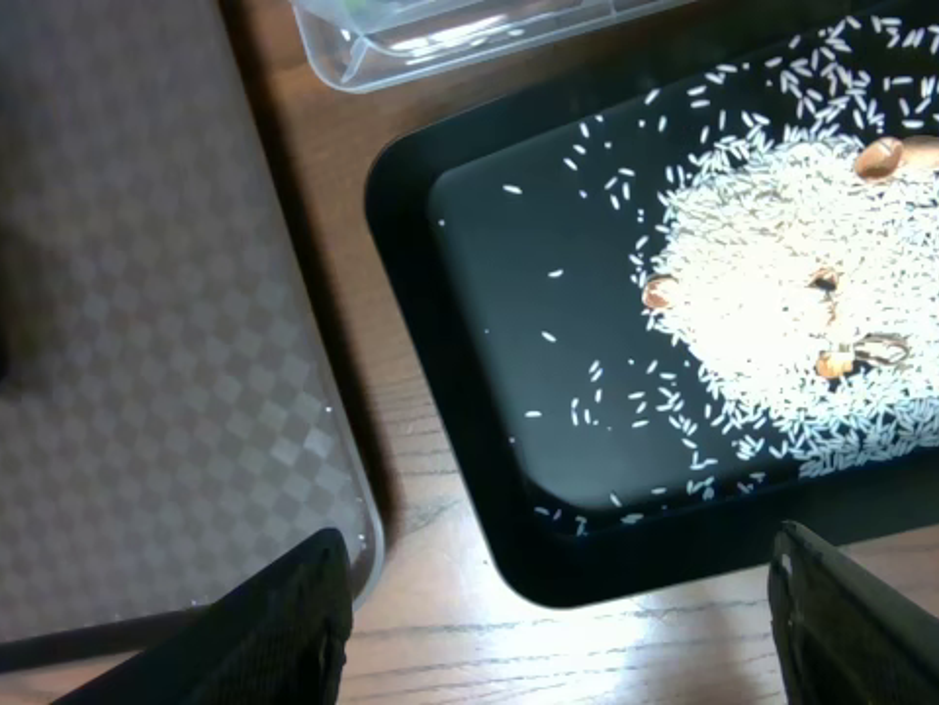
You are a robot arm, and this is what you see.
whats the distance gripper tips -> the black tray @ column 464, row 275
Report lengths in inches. Roughly 7.3 inches.
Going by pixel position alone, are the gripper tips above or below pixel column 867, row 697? Above.
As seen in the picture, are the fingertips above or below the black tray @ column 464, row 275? Below.
